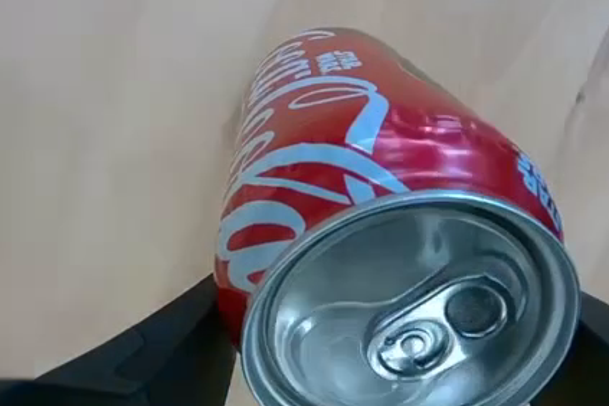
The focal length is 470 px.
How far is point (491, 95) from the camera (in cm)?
20.4
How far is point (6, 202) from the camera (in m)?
0.182
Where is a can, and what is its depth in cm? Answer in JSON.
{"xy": [392, 258], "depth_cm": 7.0}
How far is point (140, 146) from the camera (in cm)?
18.6
